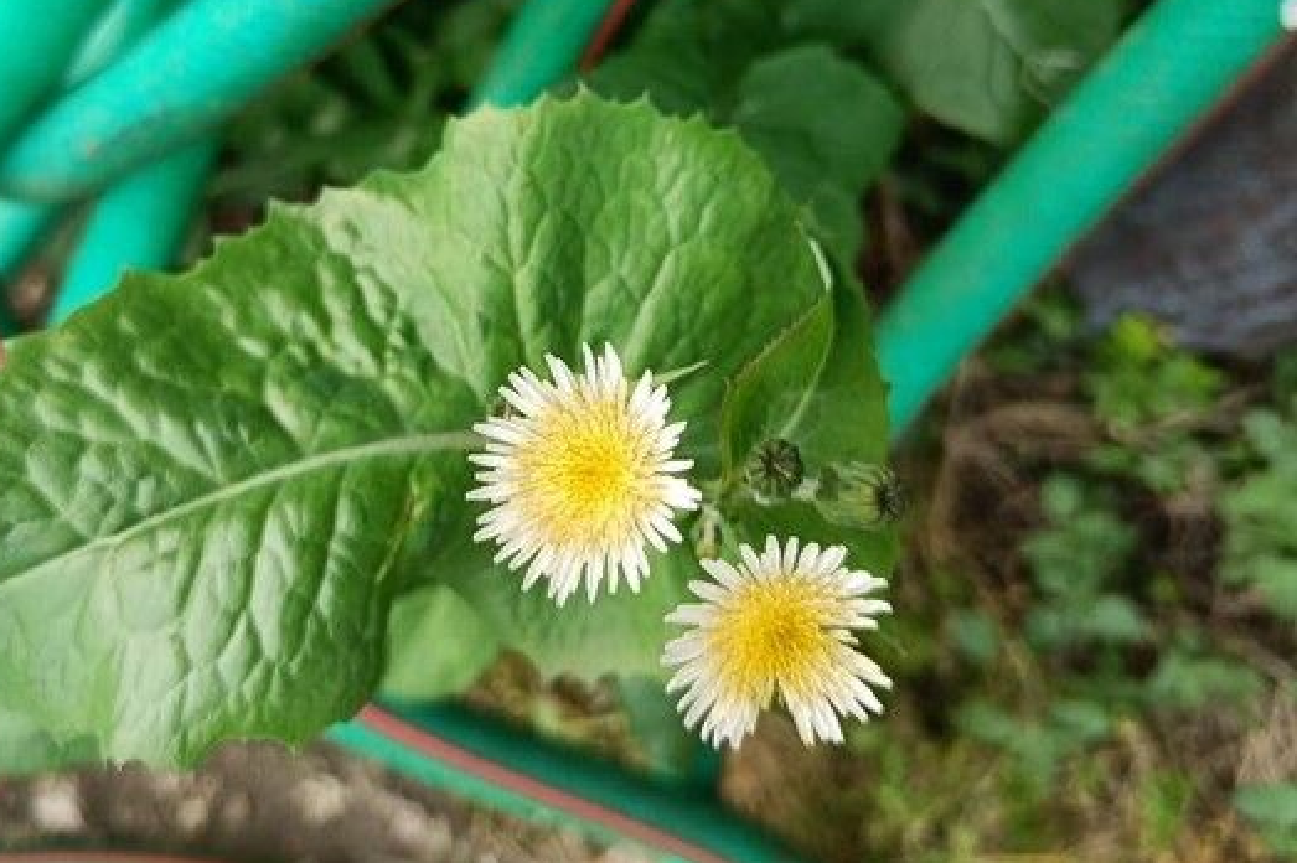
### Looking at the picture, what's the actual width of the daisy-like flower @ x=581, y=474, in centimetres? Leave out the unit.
2.5

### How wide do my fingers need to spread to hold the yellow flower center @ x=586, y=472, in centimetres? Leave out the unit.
1.5

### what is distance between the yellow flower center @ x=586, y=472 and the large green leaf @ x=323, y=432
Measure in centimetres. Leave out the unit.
3.4

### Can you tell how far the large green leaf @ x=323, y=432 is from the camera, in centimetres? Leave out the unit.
27.6

